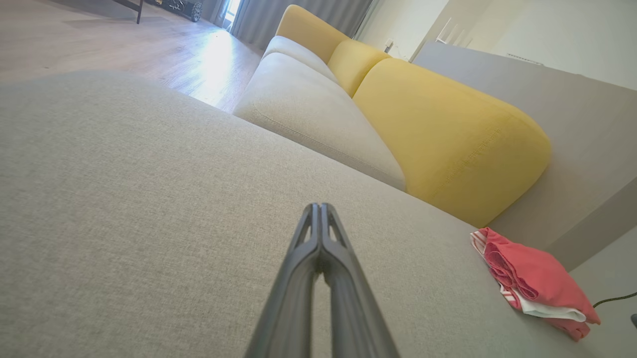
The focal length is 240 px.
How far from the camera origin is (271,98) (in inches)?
26.42

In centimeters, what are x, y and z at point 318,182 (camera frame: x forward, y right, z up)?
(36.1, 0.0, 1.1)

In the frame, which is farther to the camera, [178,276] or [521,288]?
[521,288]

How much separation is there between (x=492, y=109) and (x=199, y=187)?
2.634 feet

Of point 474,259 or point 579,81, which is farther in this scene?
point 579,81

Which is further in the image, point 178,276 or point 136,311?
point 178,276

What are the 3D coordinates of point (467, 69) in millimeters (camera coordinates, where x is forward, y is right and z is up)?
(1243, 775, 632)

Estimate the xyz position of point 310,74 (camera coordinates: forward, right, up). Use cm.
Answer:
(125.7, -4.0, 60.2)

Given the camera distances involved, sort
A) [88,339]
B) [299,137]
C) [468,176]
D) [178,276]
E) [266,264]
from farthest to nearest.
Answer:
[468,176] → [299,137] → [266,264] → [178,276] → [88,339]

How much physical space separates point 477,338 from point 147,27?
7.991 ft

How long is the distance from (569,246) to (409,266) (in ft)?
2.50

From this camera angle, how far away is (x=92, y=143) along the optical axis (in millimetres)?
221

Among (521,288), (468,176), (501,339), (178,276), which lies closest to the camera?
(178,276)

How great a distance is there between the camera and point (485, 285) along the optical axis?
372 mm

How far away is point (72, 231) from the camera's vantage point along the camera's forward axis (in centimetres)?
15.8

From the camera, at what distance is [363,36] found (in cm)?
291.2

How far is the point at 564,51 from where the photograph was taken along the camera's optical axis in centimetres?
106.7

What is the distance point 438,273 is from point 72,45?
5.369ft

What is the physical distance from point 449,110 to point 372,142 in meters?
0.28

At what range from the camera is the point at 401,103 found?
3.529 feet

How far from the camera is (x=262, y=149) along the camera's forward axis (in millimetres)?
361

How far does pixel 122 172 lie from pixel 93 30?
1.69 metres

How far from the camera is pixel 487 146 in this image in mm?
668
